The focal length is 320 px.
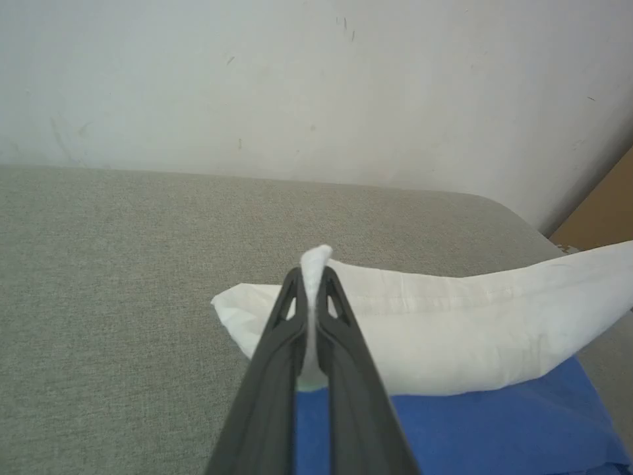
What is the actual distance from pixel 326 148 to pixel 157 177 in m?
0.339

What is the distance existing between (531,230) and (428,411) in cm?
55.3

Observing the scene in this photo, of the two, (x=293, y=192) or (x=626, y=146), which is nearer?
(x=293, y=192)

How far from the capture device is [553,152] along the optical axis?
86.0 centimetres

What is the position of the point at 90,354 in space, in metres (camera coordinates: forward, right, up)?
(0.213, -0.150, -0.078)

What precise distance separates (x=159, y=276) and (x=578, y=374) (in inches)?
16.11

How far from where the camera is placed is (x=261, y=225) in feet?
1.217

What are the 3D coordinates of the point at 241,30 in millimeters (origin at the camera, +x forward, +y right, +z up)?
(493, -112, 307)

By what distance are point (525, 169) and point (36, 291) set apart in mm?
1024

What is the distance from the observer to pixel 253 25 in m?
0.493

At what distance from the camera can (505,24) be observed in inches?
23.60

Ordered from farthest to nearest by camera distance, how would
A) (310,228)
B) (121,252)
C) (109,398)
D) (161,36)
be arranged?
(161,36), (310,228), (121,252), (109,398)

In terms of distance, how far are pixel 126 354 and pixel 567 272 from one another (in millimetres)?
330

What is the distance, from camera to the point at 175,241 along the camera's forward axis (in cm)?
31.5

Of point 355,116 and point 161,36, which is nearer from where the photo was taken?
point 161,36

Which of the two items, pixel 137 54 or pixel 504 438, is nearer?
pixel 504 438

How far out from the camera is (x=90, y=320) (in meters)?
0.231

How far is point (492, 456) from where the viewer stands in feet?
0.688

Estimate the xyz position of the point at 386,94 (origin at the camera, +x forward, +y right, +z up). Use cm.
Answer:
(62.0, 13.1, 26.9)

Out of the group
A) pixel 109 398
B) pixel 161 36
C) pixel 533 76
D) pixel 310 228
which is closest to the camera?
pixel 109 398

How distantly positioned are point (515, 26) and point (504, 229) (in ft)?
1.278

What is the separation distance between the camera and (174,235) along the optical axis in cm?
32.3

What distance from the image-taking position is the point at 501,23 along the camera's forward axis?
1.954 ft
